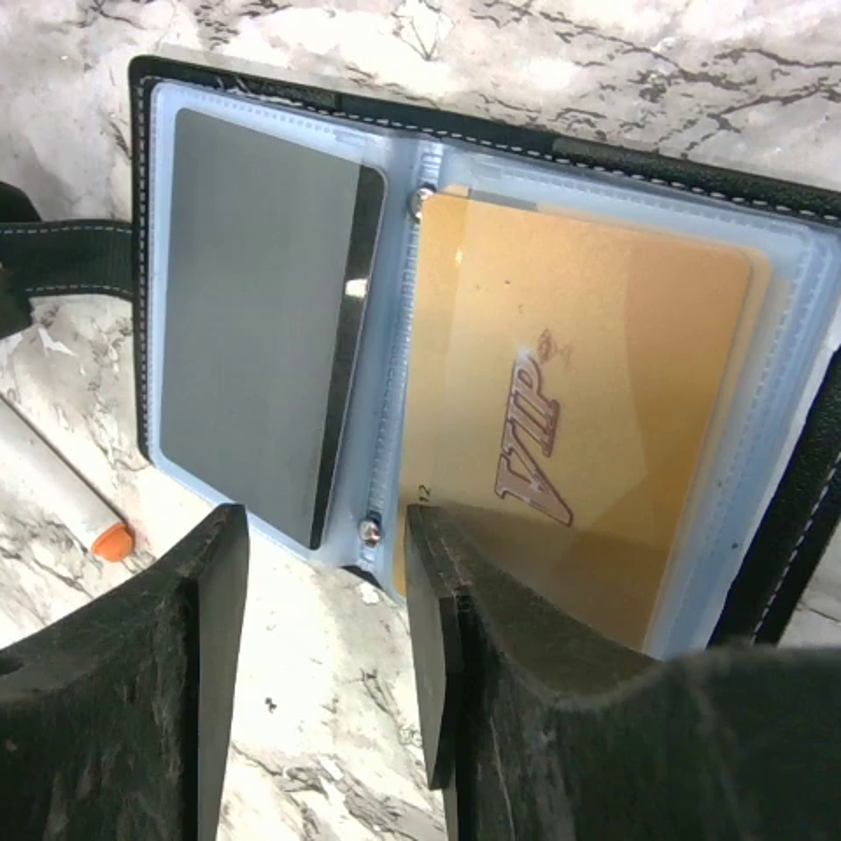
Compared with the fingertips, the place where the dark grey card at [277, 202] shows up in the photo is higher.
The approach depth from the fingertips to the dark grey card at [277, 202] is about 0.05 meters.
